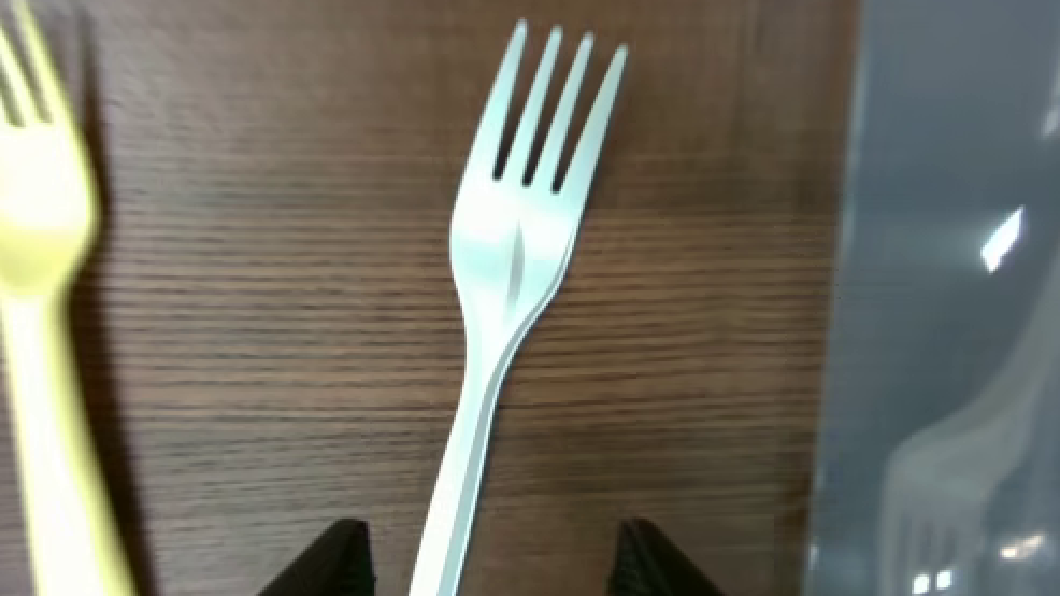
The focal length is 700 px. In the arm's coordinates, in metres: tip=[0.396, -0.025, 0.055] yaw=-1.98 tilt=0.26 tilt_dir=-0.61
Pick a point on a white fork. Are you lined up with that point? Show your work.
White fork: pixel (510, 325)
Going straight down, the gripper lands at: (480, 397)
Error right in the image ≈ 0.006 m
Error up in the image ≈ 0.017 m
Image right, in the arm's axes = (cos(yaw), sin(yaw)) = (cos(-1.98), sin(-1.98)) = (-0.398, -0.917)
Image up, in the arm's axes = (-sin(yaw), cos(yaw)) = (0.917, -0.398)
Move = error right · image right + error up · image up = 0.006 · (-0.398, -0.917) + 0.017 · (0.917, -0.398) = (0.013, -0.012) m
Target = tip + move = (0.396, -0.025) + (0.013, -0.012) = (0.409, -0.037) m
Distance to move = √(0.013² + (-0.012)²) = 0.018 m
Lined up (within 0.02 m)? 0.018 < 0.02, so yes
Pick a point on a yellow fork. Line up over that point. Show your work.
Yellow fork: pixel (26, 347)
Going straight down, the gripper lands at: (480, 397)
Error right in the image ≈ -0.095 m
Error up in the image ≈ 0.015 m
Image right, in the arm's axes = (cos(yaw), sin(yaw)) = (cos(-1.98), sin(-1.98)) = (-0.398, -0.917)
Image up, in the arm's axes = (-sin(yaw), cos(yaw)) = (0.917, -0.398)
Move = error right · image right + error up · image up = -0.095 · (-0.398, -0.917) + 0.015 · (0.917, -0.398) = (0.052, 0.081) m
Target = tip + move = (0.396, -0.025) + (0.052, 0.081) = (0.448, 0.056) m
Distance to move = √(0.052² + 0.081²) = 0.096 m
Lined up already (within 0.02 m)? 0.096 ≥ 0.02, so no
